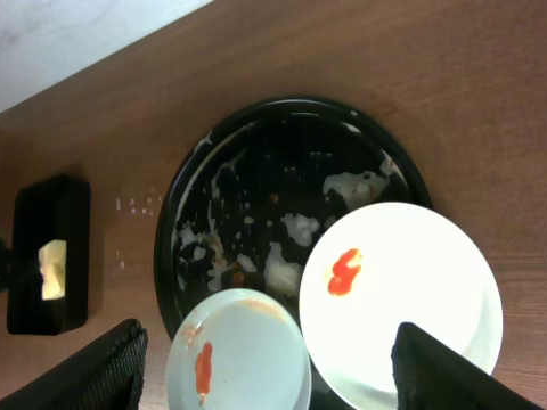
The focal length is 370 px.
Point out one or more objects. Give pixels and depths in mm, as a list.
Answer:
- pale-blue plate [242,359]: 426 mm
- tray [173,228]: 522 mm
- white plate [406,302]: 343 mm

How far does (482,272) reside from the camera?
0.295 meters

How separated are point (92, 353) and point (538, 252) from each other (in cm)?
34.7

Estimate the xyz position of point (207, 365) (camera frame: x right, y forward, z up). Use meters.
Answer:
(-0.078, 0.441, -0.192)

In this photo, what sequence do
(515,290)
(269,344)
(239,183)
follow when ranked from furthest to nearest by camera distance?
1. (239,183)
2. (269,344)
3. (515,290)

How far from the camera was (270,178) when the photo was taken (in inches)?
17.84

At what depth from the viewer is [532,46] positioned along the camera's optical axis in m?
0.331

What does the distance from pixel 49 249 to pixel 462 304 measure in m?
0.592

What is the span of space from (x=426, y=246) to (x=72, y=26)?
0.643 m

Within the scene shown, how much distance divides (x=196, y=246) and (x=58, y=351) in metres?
0.360

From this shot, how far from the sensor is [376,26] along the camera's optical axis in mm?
413

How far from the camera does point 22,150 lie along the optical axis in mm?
814

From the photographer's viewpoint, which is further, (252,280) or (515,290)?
(252,280)

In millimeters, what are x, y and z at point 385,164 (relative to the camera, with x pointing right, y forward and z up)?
(115, 380, 41)

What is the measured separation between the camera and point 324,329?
1.225ft

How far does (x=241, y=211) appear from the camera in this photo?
18.48 inches

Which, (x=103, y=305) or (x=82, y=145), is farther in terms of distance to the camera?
(x=82, y=145)

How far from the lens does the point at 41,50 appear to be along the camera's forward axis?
0.666 m
